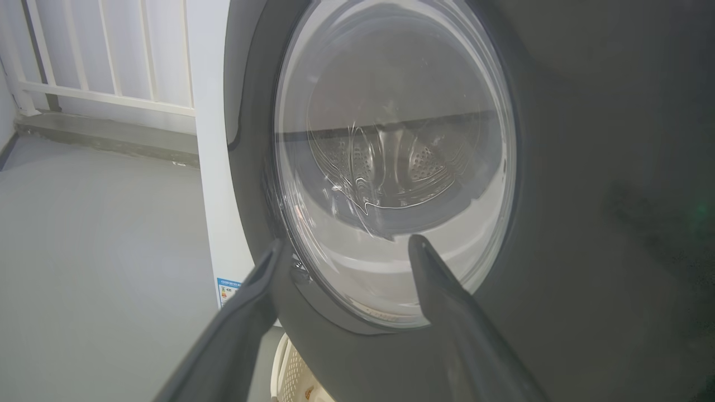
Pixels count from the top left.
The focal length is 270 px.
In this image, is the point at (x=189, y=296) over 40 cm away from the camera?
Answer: Yes.
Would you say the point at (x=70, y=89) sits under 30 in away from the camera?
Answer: No.
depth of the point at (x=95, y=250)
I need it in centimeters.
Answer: The point at (x=95, y=250) sits 73.9 cm from the camera.
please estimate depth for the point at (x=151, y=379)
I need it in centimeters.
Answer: From the viewpoint of this photo, the point at (x=151, y=379) is 48.5 cm away.
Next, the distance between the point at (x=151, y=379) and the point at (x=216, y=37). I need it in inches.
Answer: The segment joining the point at (x=151, y=379) and the point at (x=216, y=37) has a length of 22.8 in.
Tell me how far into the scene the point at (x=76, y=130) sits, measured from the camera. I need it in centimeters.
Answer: The camera is separated from the point at (x=76, y=130) by 125.4 cm.
